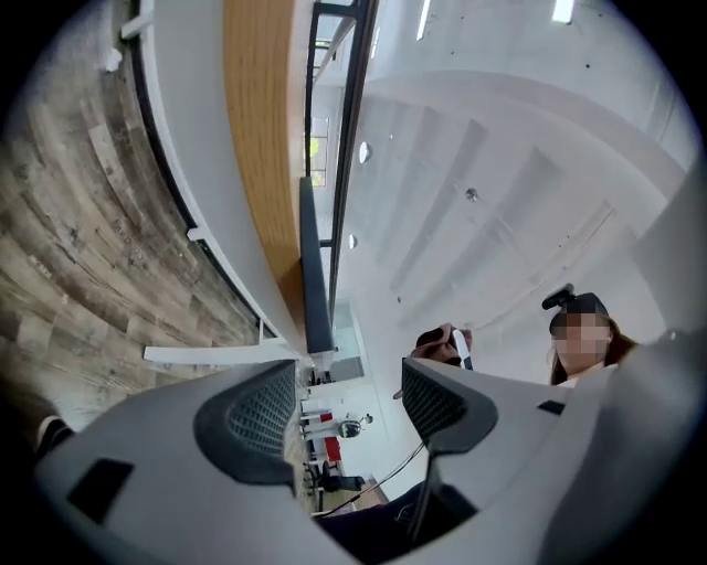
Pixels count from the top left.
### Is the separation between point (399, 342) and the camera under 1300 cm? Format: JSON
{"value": true}

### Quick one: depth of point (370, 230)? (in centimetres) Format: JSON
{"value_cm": 673.5}

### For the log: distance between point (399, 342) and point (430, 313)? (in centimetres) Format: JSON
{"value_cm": 205.3}

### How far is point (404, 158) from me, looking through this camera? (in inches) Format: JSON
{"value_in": 162.8}

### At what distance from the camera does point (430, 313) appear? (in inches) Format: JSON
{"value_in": 163.5}

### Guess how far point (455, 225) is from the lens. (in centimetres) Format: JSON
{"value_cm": 308.5}

